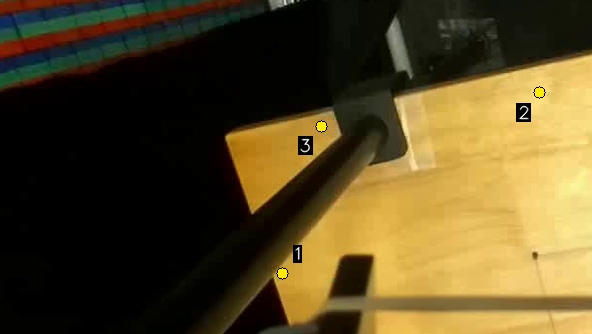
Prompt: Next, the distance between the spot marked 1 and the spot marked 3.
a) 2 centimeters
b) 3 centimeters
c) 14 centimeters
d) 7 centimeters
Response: c) 14 centimeters

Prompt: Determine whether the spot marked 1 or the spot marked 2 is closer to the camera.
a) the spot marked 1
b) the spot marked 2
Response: b) the spot marked 2

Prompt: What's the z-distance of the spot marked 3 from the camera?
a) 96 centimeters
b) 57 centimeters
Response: b) 57 centimeters

